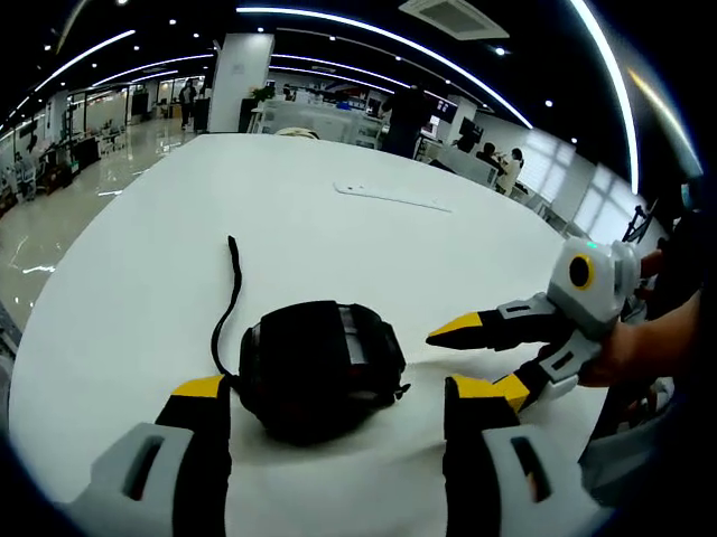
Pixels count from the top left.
What is the distance between the surface at (x=164, y=340) and the surface at (x=509, y=284), measured point to point? Reply in plain English. My estimate is 0.476 m.
Next, the distance between the surface at (x=255, y=126) and the surface at (x=457, y=280). Reply in plain English. ~3.207 m
distance from the surface at (x=202, y=265) to the surface at (x=356, y=345)? Reply in plain English. The distance is about 0.196 m.
From this vantage point, how far off is the surface at (x=457, y=280)? Reply in plain English. It's about 0.307 m away.
Please report the distance between the lens and the surface at (x=255, y=126). Reply in plain English. That's 2.478 m.
So is the surface at (x=356, y=345) further from the camera than 0.07 m, would you say? Reply YES or NO. YES
What's the depth to the surface at (x=509, y=284)? Reply in plain English. The camera is 0.346 m from the surface at (x=509, y=284).
Between the surface at (x=202, y=265) and the surface at (x=164, y=340), which is at greater depth? Reply in plain English. It would be the surface at (x=202, y=265).
